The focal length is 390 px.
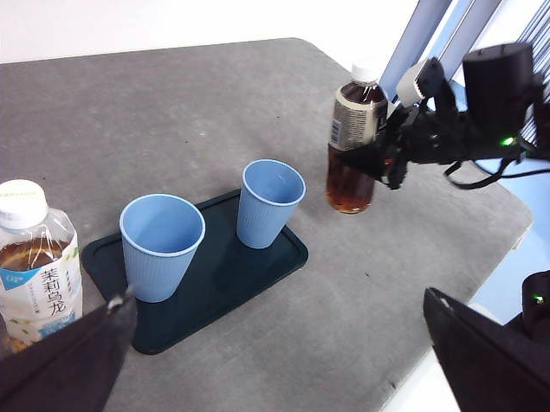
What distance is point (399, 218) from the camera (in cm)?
71.0

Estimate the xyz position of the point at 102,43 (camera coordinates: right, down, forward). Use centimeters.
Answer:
(-33.5, -31.6, 77.6)

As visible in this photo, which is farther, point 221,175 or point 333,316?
point 221,175

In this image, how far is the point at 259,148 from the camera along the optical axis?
733 mm

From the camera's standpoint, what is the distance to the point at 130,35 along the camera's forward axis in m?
0.804

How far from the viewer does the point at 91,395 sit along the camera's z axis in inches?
3.91

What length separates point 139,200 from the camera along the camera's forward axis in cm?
41.4

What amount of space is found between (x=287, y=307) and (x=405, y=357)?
0.166 m

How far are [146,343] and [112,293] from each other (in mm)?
73

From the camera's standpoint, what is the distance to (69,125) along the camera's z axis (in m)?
0.626

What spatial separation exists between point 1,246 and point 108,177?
320 millimetres

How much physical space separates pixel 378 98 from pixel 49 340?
454 millimetres

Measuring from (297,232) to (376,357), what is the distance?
0.211 meters

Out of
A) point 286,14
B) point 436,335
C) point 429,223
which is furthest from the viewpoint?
point 286,14

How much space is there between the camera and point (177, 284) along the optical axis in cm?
45.2

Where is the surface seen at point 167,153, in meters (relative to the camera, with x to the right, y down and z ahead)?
(-0.176, -0.086, 0.649)

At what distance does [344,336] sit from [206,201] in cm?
27.7

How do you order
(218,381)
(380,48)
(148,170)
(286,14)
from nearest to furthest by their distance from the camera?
1. (218,381)
2. (148,170)
3. (286,14)
4. (380,48)

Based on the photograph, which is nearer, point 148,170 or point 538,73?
point 538,73

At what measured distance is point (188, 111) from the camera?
747 millimetres

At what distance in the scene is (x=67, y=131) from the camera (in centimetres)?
61.6

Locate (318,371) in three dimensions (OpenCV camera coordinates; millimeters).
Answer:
(51, 196, 464)
